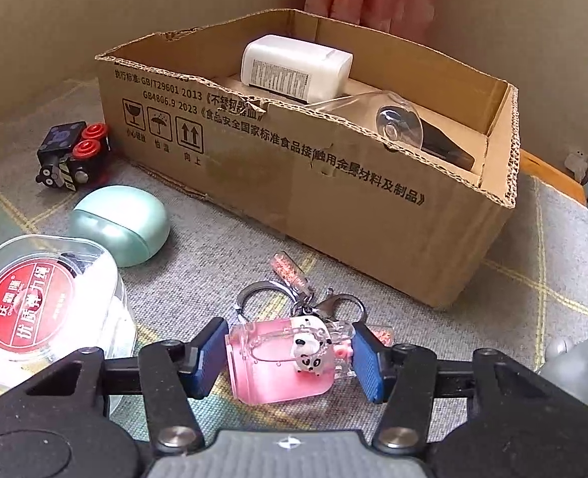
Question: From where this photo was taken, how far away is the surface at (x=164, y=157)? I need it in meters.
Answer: I'd say 0.218 meters.

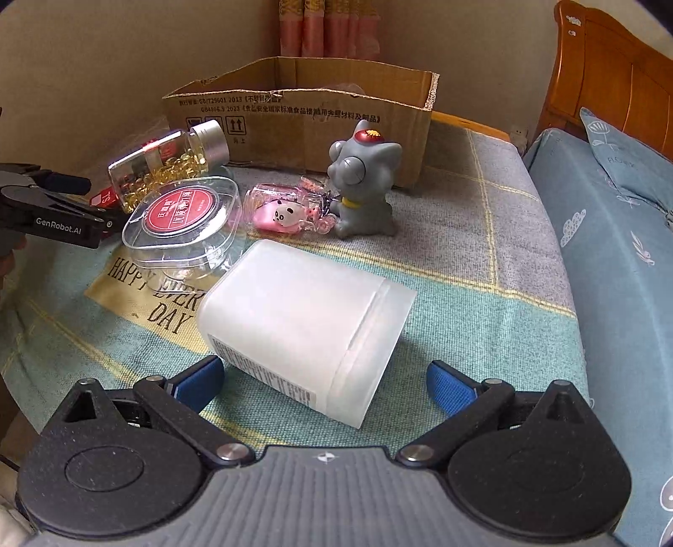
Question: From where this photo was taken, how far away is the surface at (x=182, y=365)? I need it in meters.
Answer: I'd say 0.149 meters.

